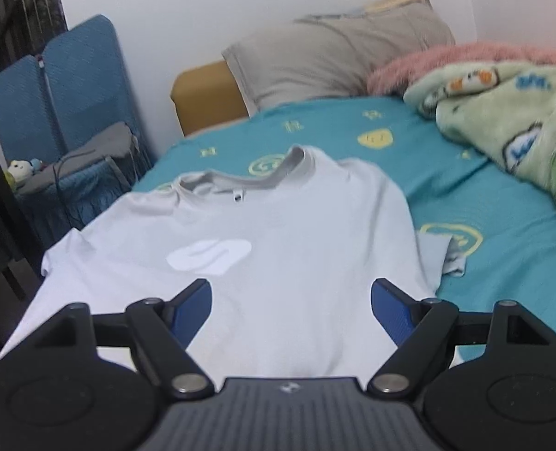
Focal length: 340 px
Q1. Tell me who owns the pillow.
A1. The photo can't show who owns the pillow.

Q2. I'd like the distance from the camera to the pale blue-white T-shirt seen at (268, 249). In mm, please. Tell me briefly.
A2. About 353 millimeters.

Q3. Is the spot at pixel (506, 275) in front of the spot at pixel (159, 146), as seen from the camera? Yes or no?
A3. yes

Q4. Okay, the grey pillow seen at (332, 51) versus the teal bedsheet seen at (494, 203): which one's closer to the camera? Tell me briefly.
A4. The teal bedsheet, it seems.

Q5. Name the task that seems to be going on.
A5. Handling or folding a shirt, it seems.

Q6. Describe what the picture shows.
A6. A pale shirt is spread out on a bed with a teal patterned sheet, with black gripper parts in the foreground and pillows and a patterned blanket behind.

